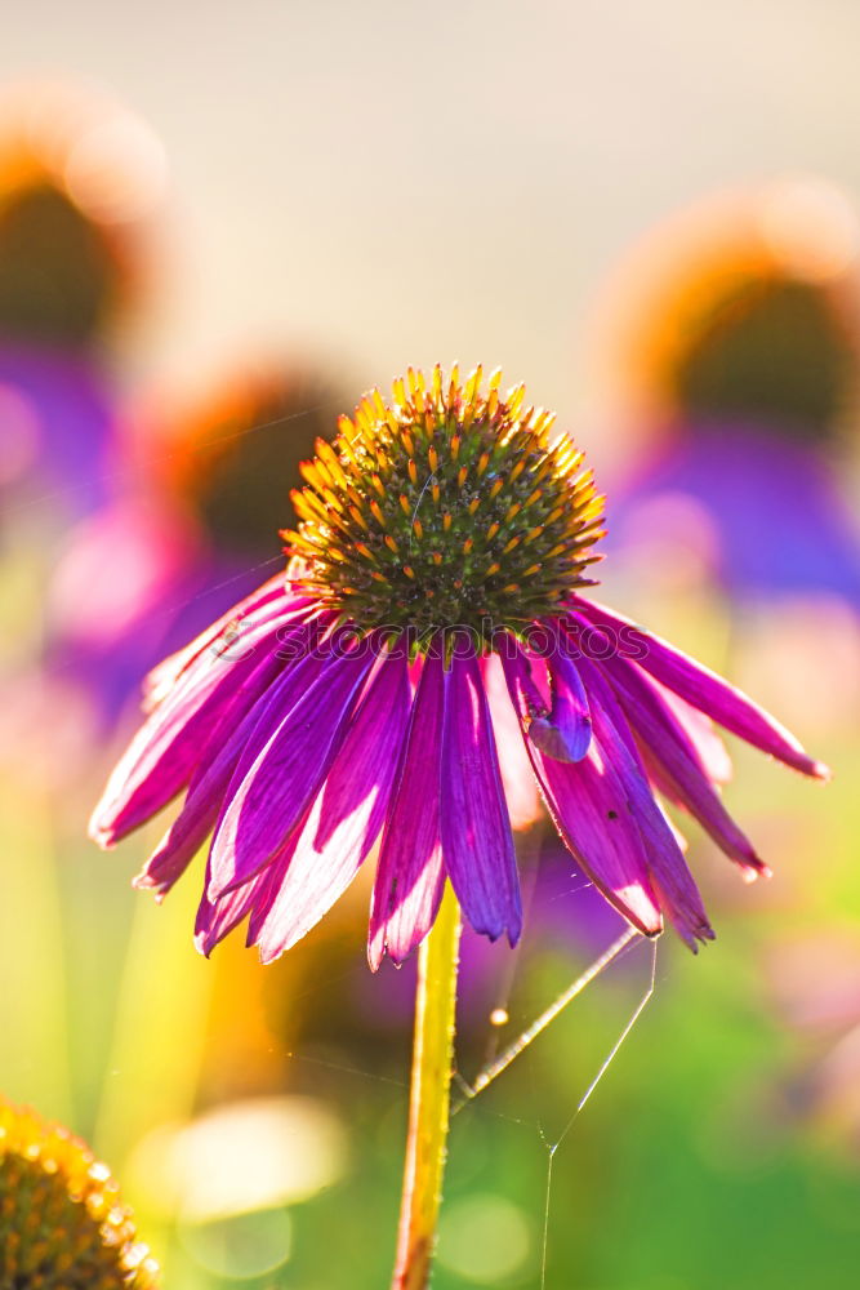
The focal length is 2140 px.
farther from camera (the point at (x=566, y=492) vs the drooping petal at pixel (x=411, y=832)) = The point at (x=566, y=492).
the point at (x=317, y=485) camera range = 24.1 centimetres.
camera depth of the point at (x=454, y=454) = 24.0 centimetres.
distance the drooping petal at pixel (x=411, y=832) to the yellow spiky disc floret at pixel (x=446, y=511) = 4.4 centimetres.
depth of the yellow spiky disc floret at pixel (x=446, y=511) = 23.7 centimetres.
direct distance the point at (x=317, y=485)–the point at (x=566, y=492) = 2.8 centimetres.
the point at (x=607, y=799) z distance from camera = 20.9 centimetres.
